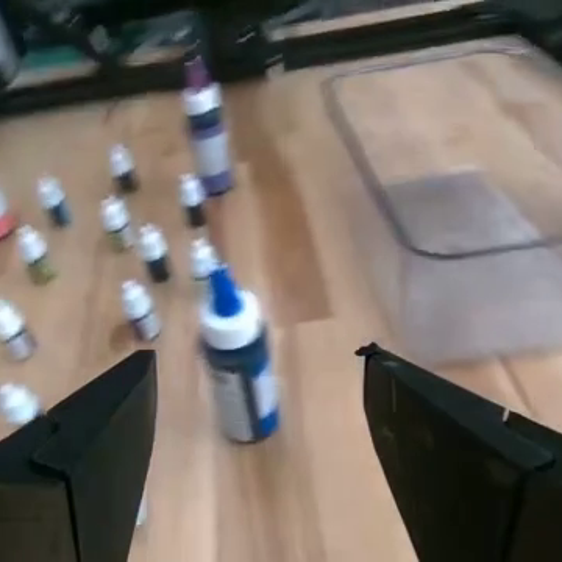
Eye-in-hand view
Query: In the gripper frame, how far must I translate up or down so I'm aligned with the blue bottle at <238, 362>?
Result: 2.6 inches down
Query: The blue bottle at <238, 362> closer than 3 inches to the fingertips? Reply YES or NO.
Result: NO
